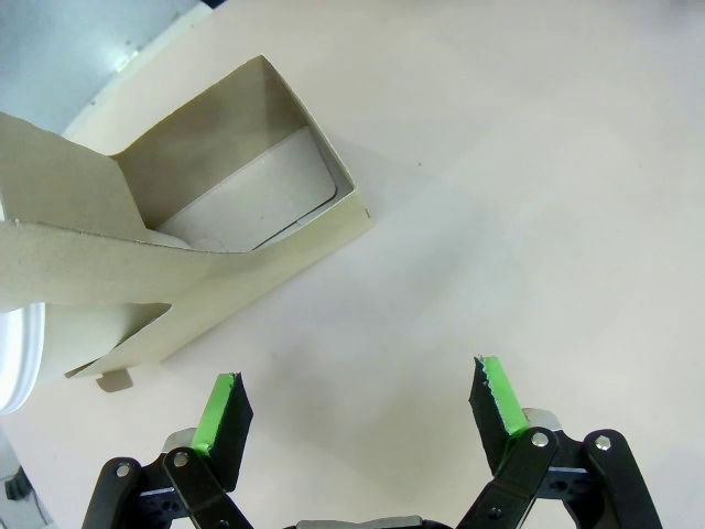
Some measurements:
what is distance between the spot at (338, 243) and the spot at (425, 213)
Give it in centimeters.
About 5.6 centimeters.
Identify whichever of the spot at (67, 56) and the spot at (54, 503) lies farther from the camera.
The spot at (67, 56).
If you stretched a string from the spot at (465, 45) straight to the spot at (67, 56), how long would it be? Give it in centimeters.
About 172.0 centimeters.
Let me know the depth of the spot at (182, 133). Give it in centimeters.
About 19.9 centimeters.
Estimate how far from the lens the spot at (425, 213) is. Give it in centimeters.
About 24.0 centimeters.
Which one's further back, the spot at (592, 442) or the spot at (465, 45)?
The spot at (465, 45).
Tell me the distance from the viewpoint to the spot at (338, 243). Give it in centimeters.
About 23.4 centimeters.
